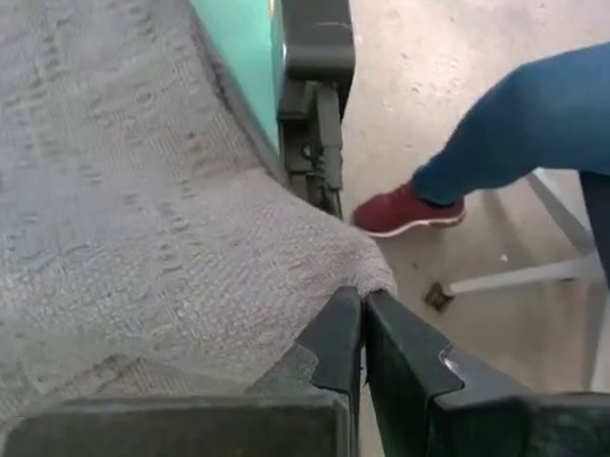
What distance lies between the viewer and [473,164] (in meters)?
0.787

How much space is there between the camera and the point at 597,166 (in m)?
0.556

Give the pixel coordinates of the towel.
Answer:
(92,191)

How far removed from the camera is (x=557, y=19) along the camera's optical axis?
159.3 cm

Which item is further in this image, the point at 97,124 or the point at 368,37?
the point at 368,37

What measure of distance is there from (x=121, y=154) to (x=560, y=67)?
1.943ft

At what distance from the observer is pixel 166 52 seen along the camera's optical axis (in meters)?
0.188

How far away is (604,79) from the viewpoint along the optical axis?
50.5 cm

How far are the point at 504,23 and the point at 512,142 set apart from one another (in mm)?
1188

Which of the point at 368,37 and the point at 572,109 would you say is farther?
the point at 368,37

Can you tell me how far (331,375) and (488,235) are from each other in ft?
4.206

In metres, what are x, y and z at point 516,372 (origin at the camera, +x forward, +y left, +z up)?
(1.124, -0.570, -0.389)

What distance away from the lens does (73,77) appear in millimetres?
180

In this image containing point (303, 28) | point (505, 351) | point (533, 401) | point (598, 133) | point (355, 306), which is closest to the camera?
point (533, 401)

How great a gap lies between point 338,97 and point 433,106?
4.538 ft

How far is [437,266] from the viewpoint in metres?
1.191

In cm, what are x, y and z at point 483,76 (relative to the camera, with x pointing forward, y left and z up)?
(148.8, -62.6, 53.4)

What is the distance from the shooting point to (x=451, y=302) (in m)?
1.170
